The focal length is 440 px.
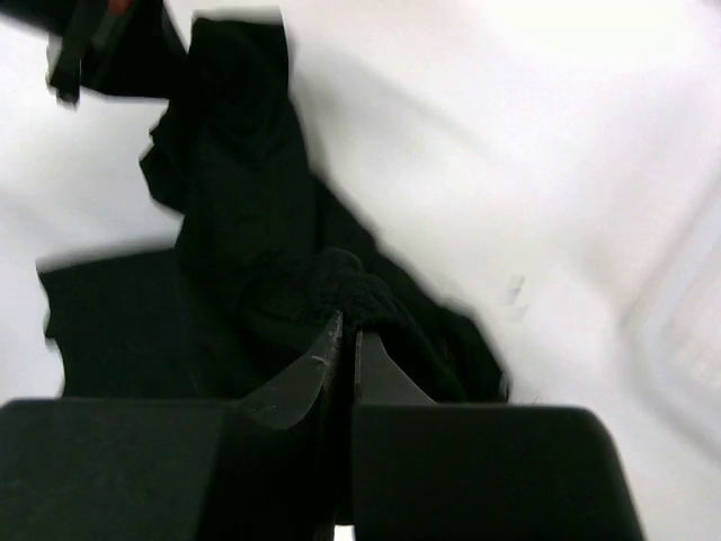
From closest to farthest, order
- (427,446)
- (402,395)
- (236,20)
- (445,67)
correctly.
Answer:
1. (427,446)
2. (402,395)
3. (236,20)
4. (445,67)

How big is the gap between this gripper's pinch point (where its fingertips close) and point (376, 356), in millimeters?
45

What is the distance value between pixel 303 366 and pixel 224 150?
0.270 m

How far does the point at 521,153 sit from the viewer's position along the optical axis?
0.349 m

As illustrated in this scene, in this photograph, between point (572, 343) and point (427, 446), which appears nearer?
point (427, 446)

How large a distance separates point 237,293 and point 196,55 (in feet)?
0.547

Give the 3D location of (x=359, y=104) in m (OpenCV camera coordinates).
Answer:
(-0.009, -0.133, 0.360)

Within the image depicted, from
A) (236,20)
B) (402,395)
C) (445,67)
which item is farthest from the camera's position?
(445,67)

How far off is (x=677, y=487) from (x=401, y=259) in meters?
0.268

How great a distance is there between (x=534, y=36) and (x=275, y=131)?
223 millimetres

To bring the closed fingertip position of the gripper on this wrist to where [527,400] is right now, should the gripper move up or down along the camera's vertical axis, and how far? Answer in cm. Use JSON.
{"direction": "down", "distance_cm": 8.3}

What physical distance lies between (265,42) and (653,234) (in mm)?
325

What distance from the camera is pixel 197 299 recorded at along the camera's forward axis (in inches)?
12.45

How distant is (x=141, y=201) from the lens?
36.6 cm

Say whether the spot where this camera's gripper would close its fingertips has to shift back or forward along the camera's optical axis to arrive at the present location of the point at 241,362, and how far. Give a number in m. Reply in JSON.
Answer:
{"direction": "forward", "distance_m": 0.161}

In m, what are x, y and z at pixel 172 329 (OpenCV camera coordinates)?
(-0.156, 0.049, 0.347)

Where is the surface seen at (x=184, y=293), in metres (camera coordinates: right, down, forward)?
(-0.134, 0.019, 0.317)

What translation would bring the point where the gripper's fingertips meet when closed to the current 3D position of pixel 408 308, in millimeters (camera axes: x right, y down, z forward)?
(33, 11, 173)

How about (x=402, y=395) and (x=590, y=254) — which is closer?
(x=402, y=395)

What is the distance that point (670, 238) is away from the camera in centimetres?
33.8

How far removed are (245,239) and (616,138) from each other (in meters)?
0.298

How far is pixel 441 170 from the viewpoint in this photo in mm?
352

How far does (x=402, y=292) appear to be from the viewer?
1.075 feet

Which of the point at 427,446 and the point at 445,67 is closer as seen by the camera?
the point at 427,446

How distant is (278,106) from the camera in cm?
32.5

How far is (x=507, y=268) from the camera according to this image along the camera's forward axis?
0.344m

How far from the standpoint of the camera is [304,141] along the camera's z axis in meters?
0.335
